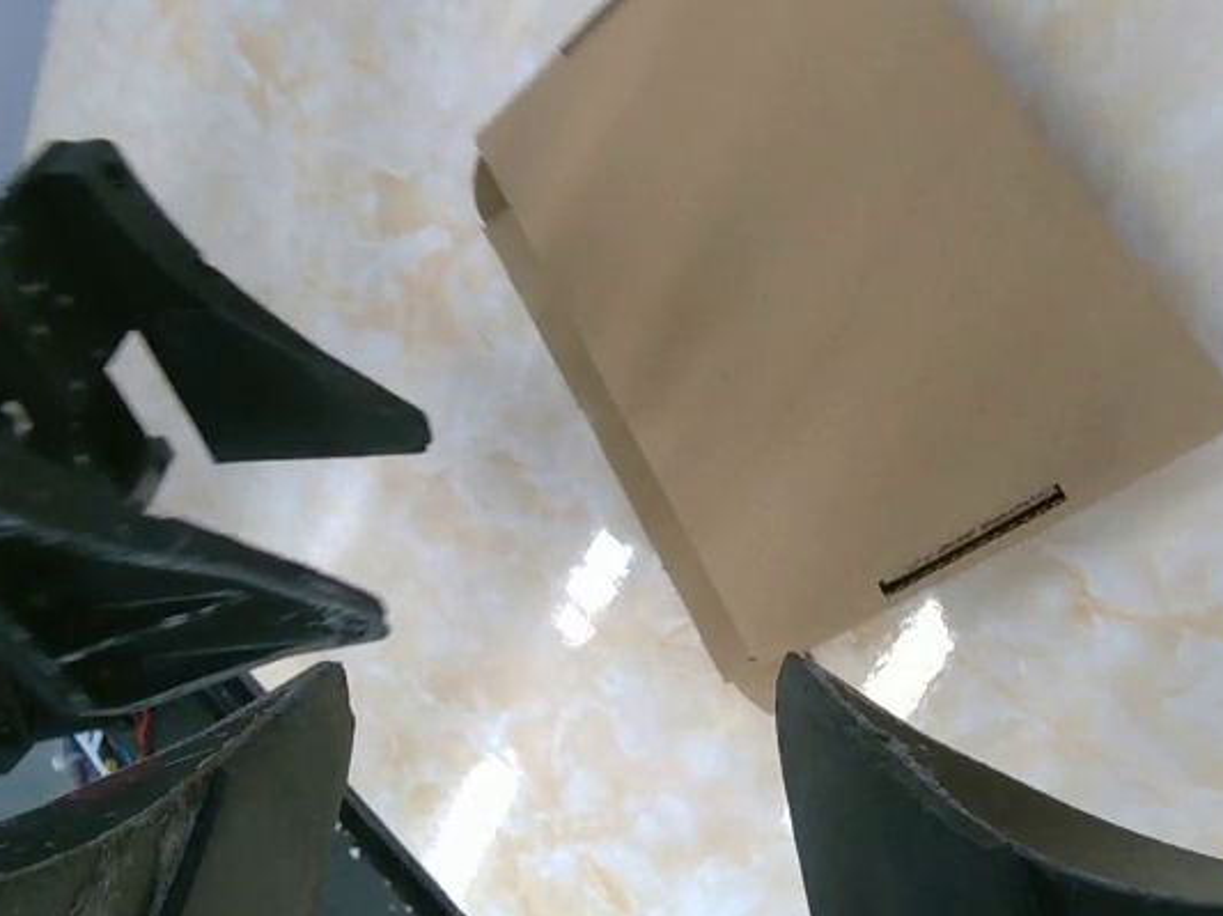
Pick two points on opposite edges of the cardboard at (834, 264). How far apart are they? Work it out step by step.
Real size ≈ 17.0 cm
Opposite edges: (583, 408), (1048, 142)
Apparent size = √((1048 − 583)² + (408 − 142)²) = 536 px
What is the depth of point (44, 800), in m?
0.582
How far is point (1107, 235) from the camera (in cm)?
21.1
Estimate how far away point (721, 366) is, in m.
0.267
